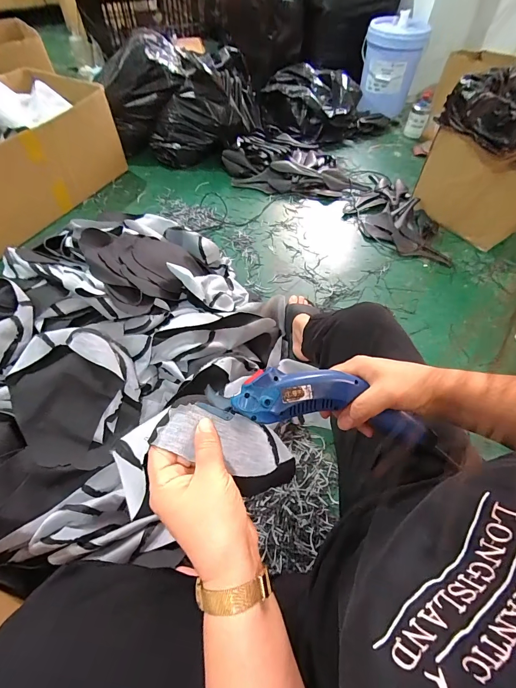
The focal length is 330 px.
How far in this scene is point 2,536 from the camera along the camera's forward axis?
57.1 centimetres

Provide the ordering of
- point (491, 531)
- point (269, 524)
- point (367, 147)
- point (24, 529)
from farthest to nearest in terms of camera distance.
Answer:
point (367, 147)
point (269, 524)
point (24, 529)
point (491, 531)

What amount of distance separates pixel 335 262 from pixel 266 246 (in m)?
0.251

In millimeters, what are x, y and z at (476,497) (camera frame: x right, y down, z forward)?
(156, 110, 239)

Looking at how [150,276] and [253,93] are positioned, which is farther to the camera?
[253,93]

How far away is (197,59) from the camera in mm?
1221

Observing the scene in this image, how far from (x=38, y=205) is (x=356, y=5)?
1671 mm

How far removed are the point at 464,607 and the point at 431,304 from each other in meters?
1.005

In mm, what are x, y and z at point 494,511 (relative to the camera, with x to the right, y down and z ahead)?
(161, 114, 228)

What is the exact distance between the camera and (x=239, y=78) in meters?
1.445

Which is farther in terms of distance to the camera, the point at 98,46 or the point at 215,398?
the point at 98,46

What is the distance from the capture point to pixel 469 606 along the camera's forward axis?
0.644 feet

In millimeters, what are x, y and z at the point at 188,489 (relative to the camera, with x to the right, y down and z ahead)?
(-55, 114, 262)

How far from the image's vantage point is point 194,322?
32.38 inches

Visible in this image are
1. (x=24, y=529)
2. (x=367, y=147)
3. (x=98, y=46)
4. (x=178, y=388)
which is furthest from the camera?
(x=98, y=46)

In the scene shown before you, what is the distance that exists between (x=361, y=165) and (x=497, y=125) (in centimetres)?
60.4

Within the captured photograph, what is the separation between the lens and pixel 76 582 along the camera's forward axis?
317 millimetres

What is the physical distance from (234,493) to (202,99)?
1.520 meters

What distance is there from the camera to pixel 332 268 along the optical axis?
115.6 centimetres

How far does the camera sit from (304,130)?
1589mm

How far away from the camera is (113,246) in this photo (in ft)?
2.710

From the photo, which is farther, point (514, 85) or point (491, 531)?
point (514, 85)

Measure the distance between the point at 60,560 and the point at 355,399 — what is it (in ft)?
1.978
